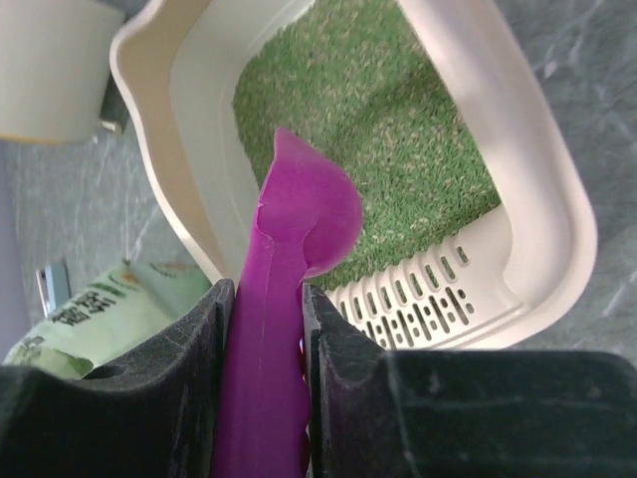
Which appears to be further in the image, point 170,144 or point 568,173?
point 170,144

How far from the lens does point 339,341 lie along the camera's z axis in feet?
0.297

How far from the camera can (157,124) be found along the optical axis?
37.4cm

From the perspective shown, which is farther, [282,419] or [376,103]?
[376,103]

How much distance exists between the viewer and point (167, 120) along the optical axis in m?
0.394

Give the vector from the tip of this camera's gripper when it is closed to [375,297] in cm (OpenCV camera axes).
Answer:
(5.6, 2.3, 16.2)

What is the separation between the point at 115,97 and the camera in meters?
0.592

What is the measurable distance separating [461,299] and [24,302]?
85.3 centimetres

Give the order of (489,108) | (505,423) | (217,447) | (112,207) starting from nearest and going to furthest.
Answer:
(505,423), (217,447), (489,108), (112,207)

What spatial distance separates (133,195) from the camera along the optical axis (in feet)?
1.929

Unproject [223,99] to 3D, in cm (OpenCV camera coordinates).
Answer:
(-10.5, -15.3, 46.5)

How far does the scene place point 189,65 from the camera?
1.387 ft

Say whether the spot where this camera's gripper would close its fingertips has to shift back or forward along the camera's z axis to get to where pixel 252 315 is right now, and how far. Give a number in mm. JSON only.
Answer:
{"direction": "back", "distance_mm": 22}

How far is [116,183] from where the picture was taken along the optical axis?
60.9 cm

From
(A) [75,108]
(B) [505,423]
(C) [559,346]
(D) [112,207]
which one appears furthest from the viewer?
(D) [112,207]

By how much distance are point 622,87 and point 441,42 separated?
0.157m

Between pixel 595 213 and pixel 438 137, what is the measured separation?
12.3 centimetres

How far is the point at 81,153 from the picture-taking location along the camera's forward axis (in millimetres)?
654

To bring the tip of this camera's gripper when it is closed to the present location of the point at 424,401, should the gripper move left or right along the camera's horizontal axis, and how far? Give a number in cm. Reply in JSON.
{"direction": "right", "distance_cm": 2.4}

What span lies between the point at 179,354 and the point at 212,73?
0.422 m

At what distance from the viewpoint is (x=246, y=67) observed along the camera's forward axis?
0.456m

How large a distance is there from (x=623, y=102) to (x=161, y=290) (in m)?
0.399

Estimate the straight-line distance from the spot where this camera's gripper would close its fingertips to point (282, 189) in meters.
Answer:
0.047

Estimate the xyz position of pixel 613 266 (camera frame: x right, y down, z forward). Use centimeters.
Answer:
(20.2, 1.9, 30.9)

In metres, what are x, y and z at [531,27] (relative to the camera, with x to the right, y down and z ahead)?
(0.155, -0.155, 0.323)

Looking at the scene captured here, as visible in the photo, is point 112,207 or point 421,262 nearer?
point 421,262

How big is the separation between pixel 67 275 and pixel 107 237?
14.7 cm
